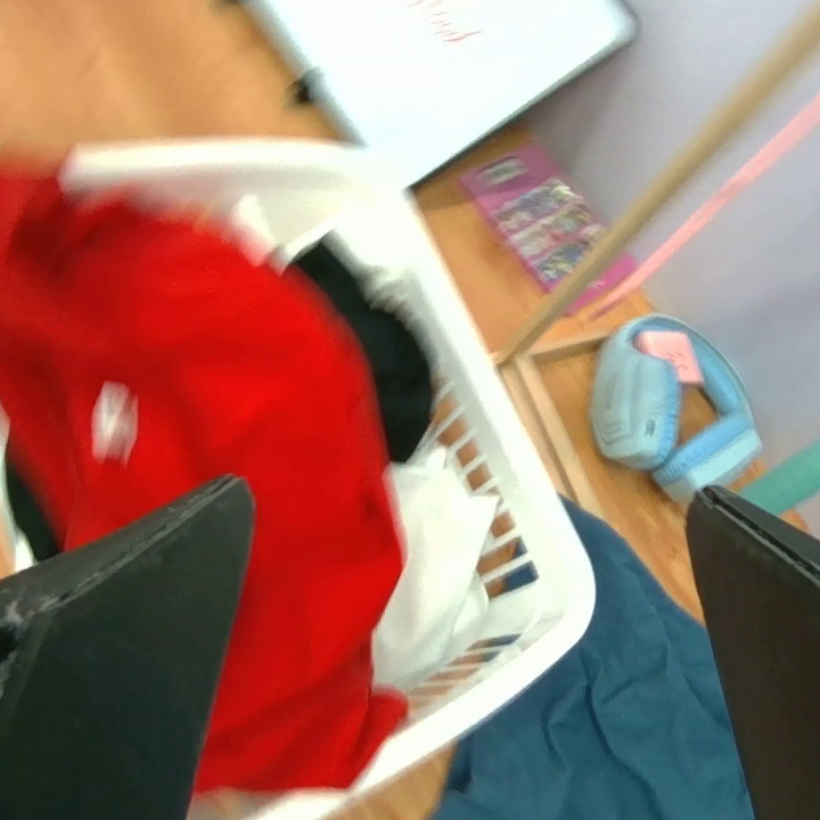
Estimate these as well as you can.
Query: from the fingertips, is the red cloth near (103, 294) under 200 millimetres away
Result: nope
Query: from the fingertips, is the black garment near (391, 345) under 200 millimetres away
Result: nope
